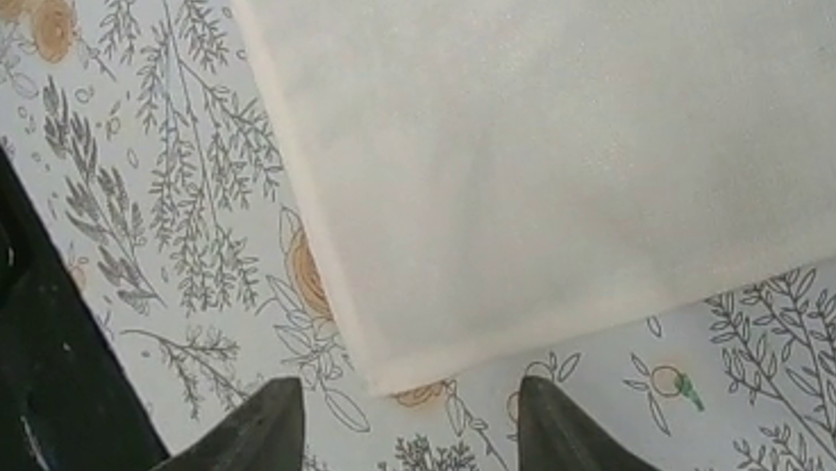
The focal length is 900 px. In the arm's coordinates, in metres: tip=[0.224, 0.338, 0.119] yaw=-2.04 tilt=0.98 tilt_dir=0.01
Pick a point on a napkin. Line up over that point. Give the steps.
Napkin: at (634, 21)
Spot straight below the gripper: (635, 341)
Gap right in the picture ≈ 0.000 m
Gap up in the picture ≈ 0.082 m
Picture right, in the arm's axes = (cos(yaw), sin(yaw)) = (cos(-2.04), sin(-2.04)) = (-0.452, -0.892)
Picture up, in the arm's axes = (-sin(yaw), cos(yaw)) = (0.892, -0.452)
Move = gap right · picture right + gap up · picture up = 0.000 · (-0.452, -0.892) + 0.082 · (0.892, -0.452) = (0.073, -0.037) m
Goal = tip + move = (0.224, 0.338) + (0.073, -0.037) = (0.297, 0.301) m
Length of the move = √(0.073² + (-0.037)²) = 0.082 m
Lined up to begin with (within 0.02 m)? 0.082 ≥ 0.02, so no
